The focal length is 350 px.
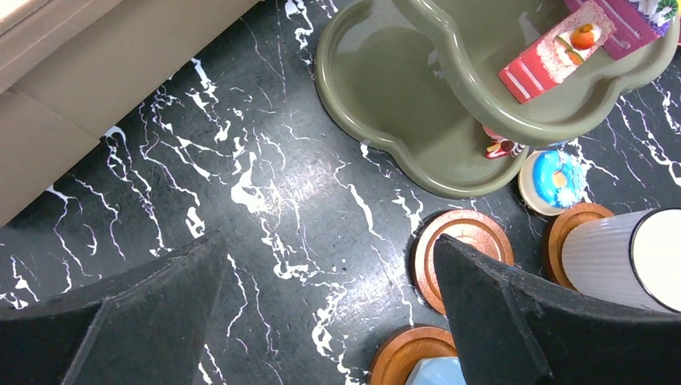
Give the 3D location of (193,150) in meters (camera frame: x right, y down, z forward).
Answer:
(-0.130, -0.042, 0.318)

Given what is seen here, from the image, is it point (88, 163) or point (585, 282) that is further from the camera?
point (585, 282)

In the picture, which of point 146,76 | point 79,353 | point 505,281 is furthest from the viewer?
point 146,76

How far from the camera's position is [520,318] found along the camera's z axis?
0.264 feet

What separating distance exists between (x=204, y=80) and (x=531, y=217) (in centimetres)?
36.9

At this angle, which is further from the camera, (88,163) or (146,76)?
(88,163)

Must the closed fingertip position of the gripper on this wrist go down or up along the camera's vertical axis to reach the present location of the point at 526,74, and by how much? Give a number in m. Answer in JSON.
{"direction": "up", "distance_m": 0.094}

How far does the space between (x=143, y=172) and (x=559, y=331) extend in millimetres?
325

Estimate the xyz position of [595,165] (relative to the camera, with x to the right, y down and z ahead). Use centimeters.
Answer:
(30.9, -3.6, 40.5)

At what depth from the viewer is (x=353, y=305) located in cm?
32.9

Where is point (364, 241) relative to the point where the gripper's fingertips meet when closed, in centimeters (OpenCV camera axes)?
(3.2, 2.6, 19.0)

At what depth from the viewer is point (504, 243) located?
354mm

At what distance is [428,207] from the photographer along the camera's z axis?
0.357m

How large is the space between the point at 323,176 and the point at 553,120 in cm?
19.4

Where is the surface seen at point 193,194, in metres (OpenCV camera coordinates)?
(-0.127, -0.001, 0.314)

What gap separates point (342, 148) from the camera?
347 mm

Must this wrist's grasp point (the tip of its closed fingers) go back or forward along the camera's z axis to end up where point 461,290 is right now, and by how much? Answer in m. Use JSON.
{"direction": "back", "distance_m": 0.031}

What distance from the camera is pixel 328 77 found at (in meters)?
0.336

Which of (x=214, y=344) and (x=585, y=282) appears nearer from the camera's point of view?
(x=214, y=344)

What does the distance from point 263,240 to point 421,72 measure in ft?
0.788

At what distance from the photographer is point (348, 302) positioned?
0.329 m

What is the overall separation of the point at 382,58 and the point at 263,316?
0.282 m

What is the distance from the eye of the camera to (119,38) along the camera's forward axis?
20.7 centimetres

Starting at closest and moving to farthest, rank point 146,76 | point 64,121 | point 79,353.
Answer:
point 79,353
point 64,121
point 146,76

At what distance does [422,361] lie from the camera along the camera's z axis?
1.032 ft

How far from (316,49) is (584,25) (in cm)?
23.3

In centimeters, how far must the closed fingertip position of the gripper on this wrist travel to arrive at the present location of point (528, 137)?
15.9
